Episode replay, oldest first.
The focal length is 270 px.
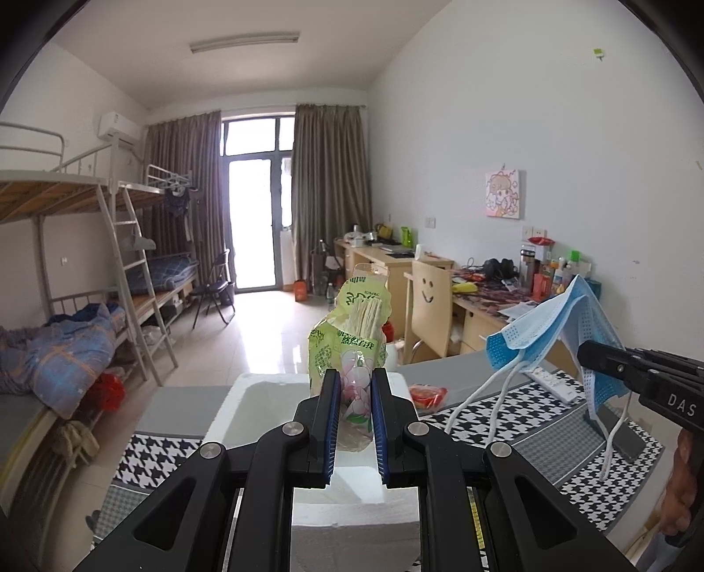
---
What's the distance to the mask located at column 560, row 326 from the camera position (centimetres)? 12.5
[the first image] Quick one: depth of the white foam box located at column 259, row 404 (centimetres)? 26.2
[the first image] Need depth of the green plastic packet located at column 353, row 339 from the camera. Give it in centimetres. 11.8
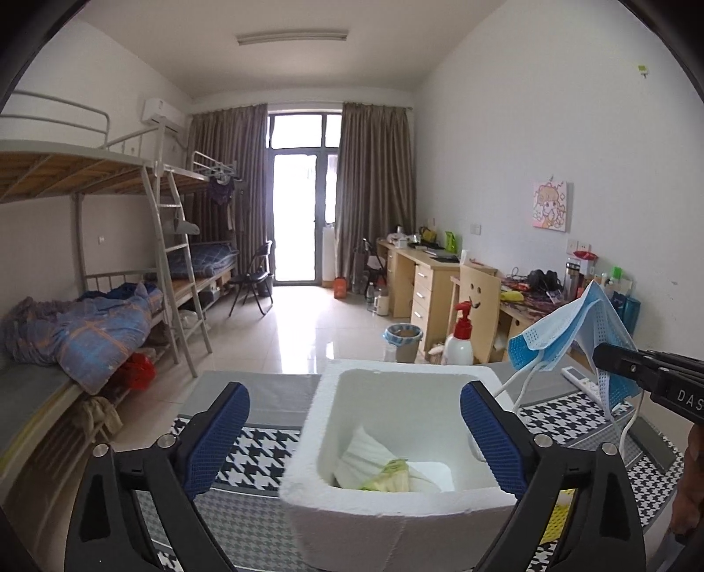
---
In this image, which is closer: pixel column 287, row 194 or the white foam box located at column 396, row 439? white foam box located at column 396, row 439
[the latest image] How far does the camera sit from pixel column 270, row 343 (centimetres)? 224.2
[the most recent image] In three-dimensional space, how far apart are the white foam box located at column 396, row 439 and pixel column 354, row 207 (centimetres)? 364.8
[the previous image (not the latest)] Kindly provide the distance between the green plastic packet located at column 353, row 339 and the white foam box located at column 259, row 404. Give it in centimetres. 19.7
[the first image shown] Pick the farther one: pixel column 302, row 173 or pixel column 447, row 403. pixel column 302, row 173
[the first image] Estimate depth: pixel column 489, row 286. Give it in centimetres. 124.5
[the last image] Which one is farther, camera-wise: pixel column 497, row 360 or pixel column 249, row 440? pixel column 497, row 360
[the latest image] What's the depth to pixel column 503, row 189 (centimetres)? 170.8
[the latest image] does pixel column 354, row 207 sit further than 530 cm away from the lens No.
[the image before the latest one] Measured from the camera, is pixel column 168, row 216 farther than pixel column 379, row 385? Yes.
